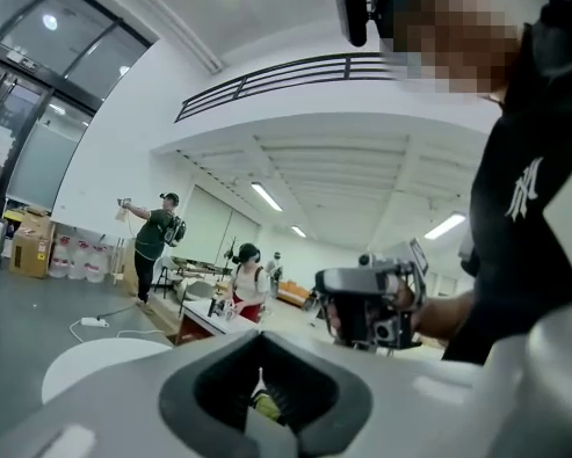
Which is more close to camera, the surface at (105,252) or the surface at (350,238)?
Answer:
The surface at (105,252) is the nearer one.
Which is more close to camera, the surface at (226,198) or the surface at (114,145)?
Answer:
The surface at (114,145) is the nearer one.
Which is more close to camera, the surface at (181,206) or the surface at (308,123)?
Answer:
The surface at (308,123) is the nearer one.
Estimate depth: the surface at (106,295).
Answer:
The surface at (106,295) sits about 4.7 feet away.
